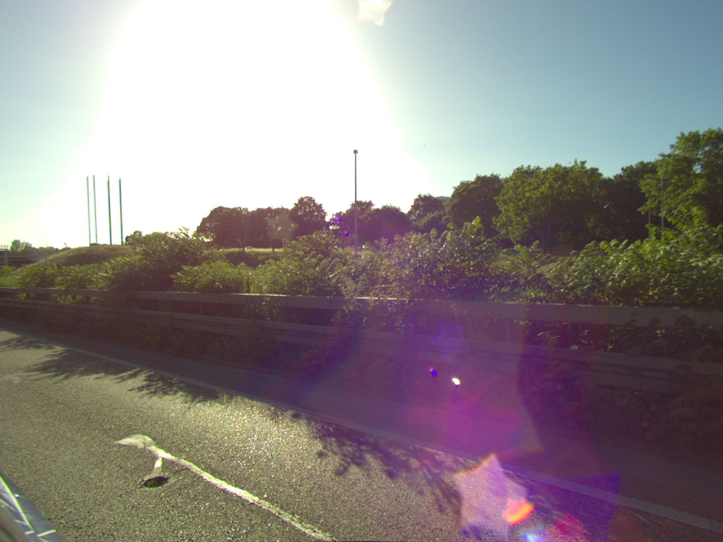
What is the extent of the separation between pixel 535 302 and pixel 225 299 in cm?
581

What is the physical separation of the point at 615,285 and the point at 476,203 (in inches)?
2856

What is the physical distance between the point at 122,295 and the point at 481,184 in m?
71.9

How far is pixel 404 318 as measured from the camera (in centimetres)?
664

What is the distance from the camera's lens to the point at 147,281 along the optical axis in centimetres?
1151

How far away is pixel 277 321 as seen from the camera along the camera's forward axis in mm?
7243

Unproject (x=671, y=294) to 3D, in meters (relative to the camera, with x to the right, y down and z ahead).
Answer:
(2.97, 0.22, 4.28)

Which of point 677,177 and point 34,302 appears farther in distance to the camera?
point 677,177

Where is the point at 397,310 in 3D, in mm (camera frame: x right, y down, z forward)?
(481, 505, 5960)

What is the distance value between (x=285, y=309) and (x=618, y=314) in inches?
212

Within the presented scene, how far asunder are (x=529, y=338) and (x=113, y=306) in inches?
370

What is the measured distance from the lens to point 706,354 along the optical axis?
3.58m

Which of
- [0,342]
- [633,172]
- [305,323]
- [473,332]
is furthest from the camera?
[633,172]

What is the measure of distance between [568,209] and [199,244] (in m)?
46.4

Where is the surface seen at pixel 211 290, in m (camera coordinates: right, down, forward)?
(-2.89, 0.36, 8.76)

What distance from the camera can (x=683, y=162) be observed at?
156ft

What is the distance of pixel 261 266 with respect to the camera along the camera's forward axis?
8626mm

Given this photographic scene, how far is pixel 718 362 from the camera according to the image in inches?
141

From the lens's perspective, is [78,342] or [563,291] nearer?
[563,291]

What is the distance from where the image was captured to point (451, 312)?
5.44m

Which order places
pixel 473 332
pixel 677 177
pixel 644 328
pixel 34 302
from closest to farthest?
1. pixel 644 328
2. pixel 473 332
3. pixel 34 302
4. pixel 677 177

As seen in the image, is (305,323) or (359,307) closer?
(359,307)

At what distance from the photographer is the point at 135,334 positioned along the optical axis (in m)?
10.2
